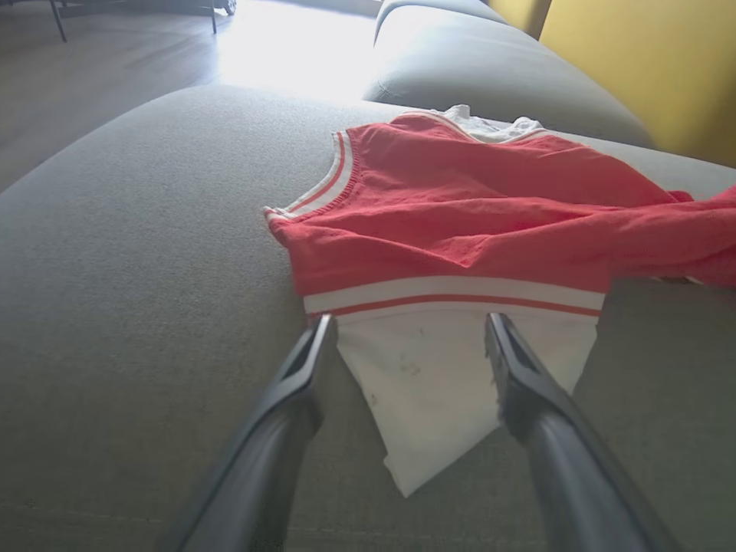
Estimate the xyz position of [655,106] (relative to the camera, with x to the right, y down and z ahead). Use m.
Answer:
(0.573, -0.339, 0.673)

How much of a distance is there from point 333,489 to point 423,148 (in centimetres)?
22.6

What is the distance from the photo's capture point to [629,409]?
177 mm

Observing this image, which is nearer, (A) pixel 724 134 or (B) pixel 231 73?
(A) pixel 724 134

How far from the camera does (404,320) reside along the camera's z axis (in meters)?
0.175

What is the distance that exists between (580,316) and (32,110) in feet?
5.087

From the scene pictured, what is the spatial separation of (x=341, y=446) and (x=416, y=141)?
21.5 centimetres

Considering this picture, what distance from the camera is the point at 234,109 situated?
38.0cm

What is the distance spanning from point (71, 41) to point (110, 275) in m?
2.035

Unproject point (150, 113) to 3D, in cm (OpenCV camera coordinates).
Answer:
(-20.8, -15.6, 37.2)

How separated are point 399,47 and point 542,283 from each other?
788mm

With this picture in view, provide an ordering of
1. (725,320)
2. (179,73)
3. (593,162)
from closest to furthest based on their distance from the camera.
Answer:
(725,320) < (593,162) < (179,73)

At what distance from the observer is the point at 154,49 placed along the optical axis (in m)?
1.622

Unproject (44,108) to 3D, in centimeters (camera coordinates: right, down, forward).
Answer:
(-97.1, -50.3, 116.1)

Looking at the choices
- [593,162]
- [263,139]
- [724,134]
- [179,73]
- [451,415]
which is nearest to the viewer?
[451,415]

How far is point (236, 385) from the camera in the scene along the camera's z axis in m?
0.173

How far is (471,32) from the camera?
101.6cm

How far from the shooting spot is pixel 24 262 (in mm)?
212

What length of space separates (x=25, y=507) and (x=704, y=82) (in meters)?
0.929

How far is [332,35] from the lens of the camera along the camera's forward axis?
213.4 centimetres

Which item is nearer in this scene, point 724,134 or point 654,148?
point 724,134

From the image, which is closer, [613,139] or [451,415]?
[451,415]

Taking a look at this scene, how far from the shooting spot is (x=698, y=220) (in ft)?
0.519
